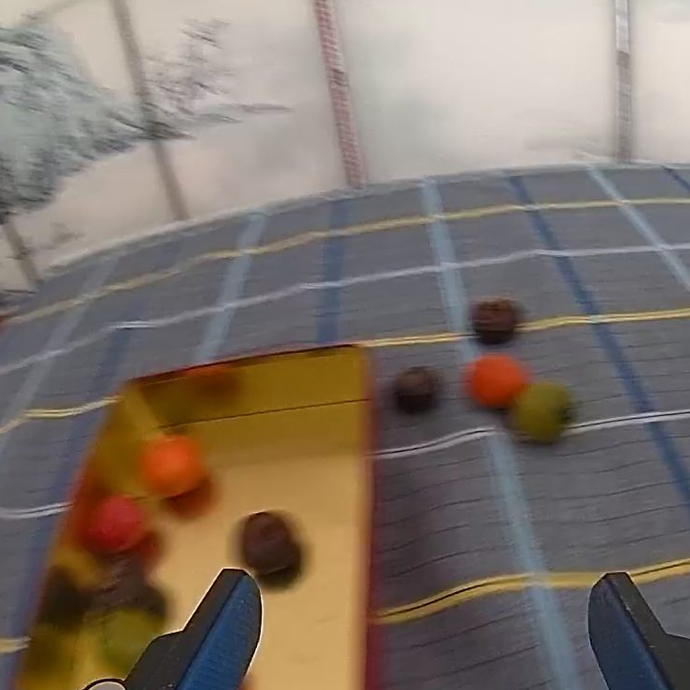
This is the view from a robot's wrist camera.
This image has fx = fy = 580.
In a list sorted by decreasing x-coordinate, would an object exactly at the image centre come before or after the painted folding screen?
after
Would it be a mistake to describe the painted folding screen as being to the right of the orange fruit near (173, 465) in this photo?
no
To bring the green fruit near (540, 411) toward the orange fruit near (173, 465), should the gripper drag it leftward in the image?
yes
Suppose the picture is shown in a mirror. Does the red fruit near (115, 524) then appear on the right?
yes
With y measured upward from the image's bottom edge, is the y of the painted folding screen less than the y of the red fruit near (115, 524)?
no
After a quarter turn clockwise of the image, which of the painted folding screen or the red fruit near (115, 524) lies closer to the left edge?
the red fruit
